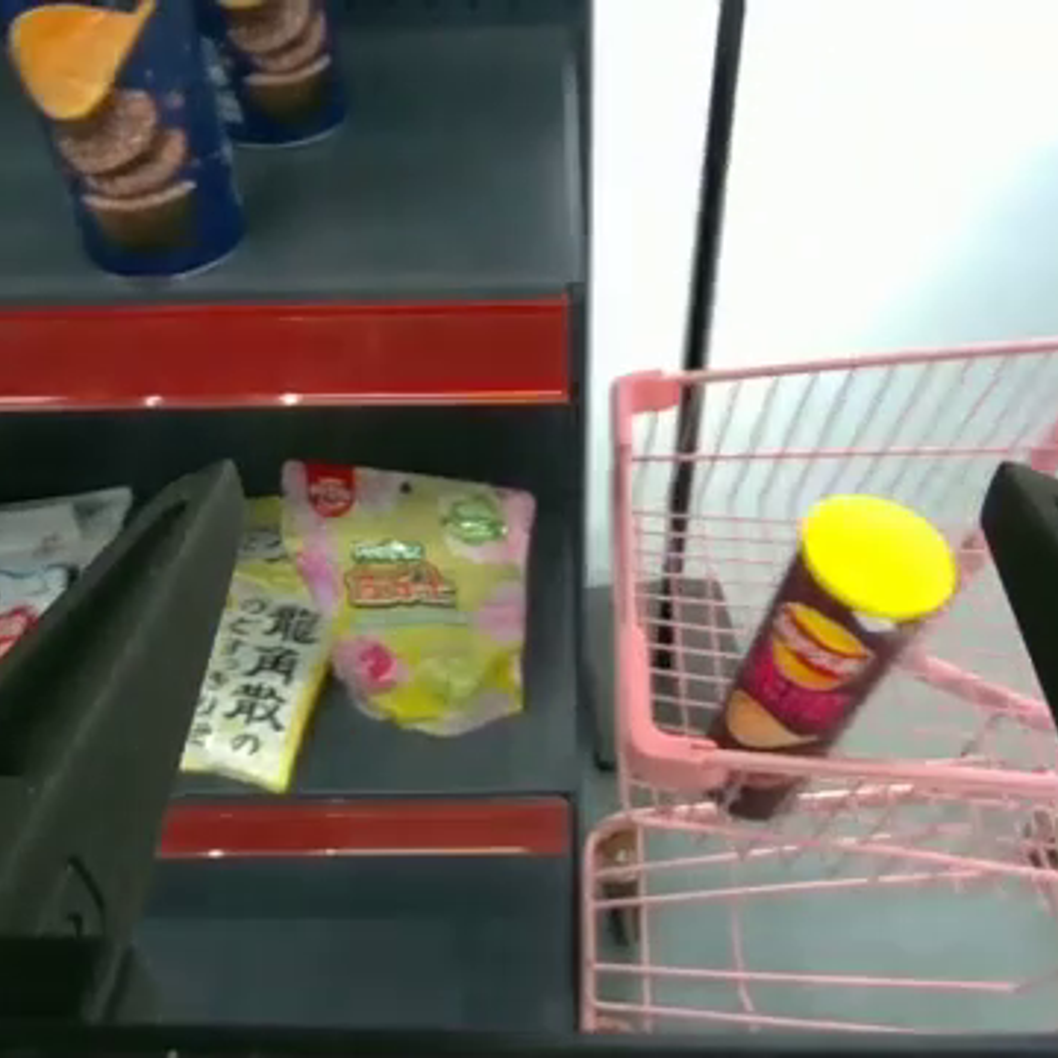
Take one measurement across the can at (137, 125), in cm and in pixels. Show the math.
Physical size ≈ 5.8 cm
Opposite edges: (54, 148), (213, 105)
Size in the image = √((213 − 54)² + (148 − 105)²) = 165 px
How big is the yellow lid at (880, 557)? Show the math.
Physical size ≈ 6.8 cm
Opposite edges: (802, 538), (956, 577)
Size in the image = √((956 − 802)² + (577 − 538)²) = 159 px
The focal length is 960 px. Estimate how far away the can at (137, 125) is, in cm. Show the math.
Depth = focal length × physical size ÷ size in the image = 960 × 5.8 ÷ 165 = 33.7 cm
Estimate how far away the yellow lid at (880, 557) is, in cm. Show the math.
Depth = focal length × physical size ÷ size in the image = 960 × 6.8 ÷ 159 = 41.1 cm
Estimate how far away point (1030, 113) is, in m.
2.617
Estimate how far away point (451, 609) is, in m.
0.643
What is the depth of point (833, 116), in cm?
259.2
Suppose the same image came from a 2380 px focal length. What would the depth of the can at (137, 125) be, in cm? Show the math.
Depth = focal length × physical size ÷ size in the image = 2380 × 5.8 ÷ 165 = 83.7 cm
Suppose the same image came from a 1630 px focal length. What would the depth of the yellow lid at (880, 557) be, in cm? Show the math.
Depth = focal length × physical size ÷ size in the image = 1630 × 6.8 ÷ 159 = 69.7 cm
